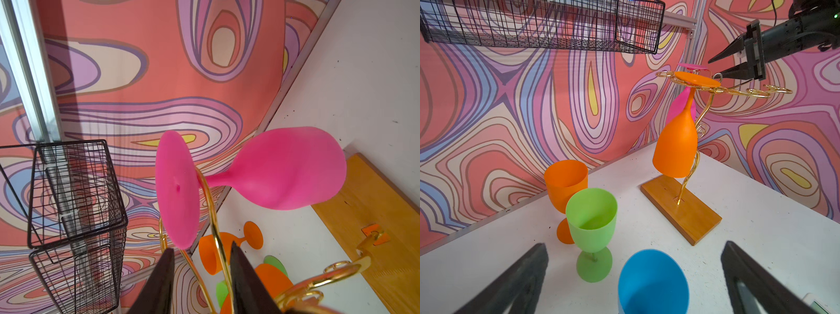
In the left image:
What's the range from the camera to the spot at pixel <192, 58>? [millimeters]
Maybe 305 millimeters.
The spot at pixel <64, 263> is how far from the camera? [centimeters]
The camera is 53.1 centimeters from the spot at pixel <64, 263>.
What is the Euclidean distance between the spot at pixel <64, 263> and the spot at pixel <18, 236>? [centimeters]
I get 20.5 centimeters.
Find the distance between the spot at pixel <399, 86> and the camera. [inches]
It's about 10.8 inches away.
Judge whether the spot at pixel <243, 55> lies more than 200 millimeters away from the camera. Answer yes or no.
Yes.
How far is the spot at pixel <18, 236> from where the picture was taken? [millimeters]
The depth is 383 millimeters.
